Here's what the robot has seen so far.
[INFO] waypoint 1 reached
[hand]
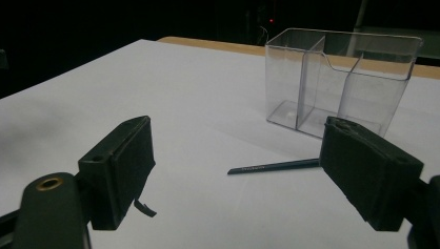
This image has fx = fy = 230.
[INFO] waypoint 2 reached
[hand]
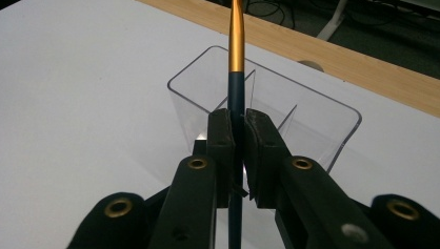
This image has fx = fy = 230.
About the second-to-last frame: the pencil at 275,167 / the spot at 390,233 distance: 10 cm
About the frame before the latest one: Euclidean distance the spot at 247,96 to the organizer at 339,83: 16 cm
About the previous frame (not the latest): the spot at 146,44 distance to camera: 62 cm
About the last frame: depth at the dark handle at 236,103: 9 cm
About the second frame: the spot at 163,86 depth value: 31 cm
